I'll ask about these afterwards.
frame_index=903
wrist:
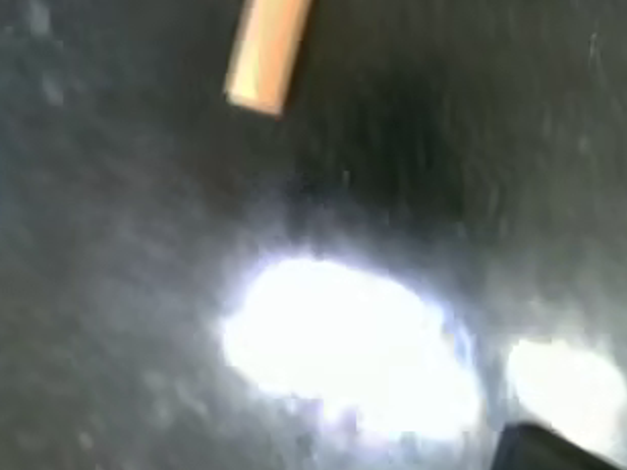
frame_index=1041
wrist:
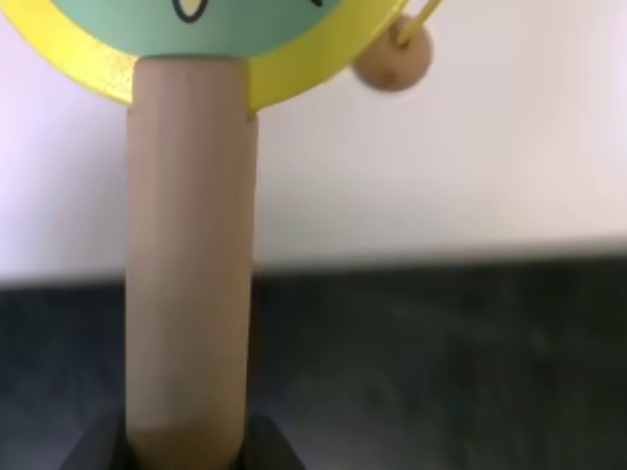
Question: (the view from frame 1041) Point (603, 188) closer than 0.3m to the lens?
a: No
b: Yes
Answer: b

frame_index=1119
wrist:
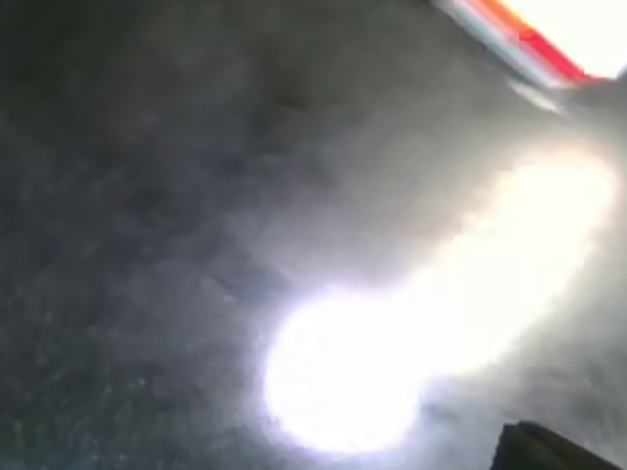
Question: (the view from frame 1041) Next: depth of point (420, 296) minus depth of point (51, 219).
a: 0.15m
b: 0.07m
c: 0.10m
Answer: c

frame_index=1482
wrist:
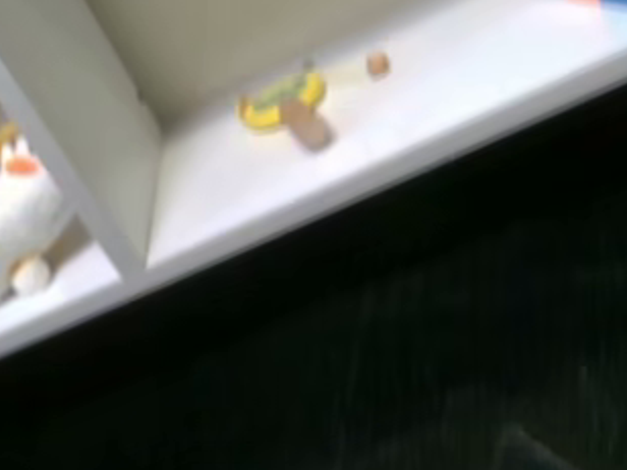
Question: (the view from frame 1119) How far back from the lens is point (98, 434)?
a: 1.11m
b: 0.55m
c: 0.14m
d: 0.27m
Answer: d

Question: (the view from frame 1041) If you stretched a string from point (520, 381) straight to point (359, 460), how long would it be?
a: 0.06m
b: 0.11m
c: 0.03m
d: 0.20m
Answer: a

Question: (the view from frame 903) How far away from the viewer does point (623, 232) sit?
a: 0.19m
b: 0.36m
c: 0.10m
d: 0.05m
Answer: a

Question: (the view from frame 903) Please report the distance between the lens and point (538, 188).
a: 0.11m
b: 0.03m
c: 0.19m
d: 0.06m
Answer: c

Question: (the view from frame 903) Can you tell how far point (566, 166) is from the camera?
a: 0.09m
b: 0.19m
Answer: b

